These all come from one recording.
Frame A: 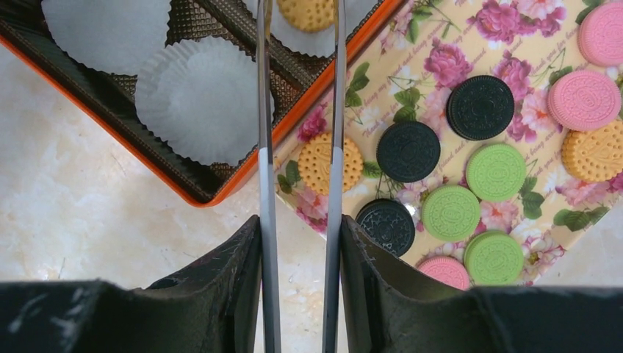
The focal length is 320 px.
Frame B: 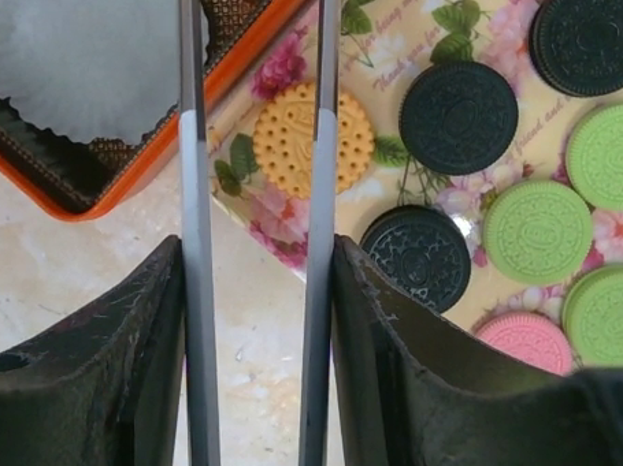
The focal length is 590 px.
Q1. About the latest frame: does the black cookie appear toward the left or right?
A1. right

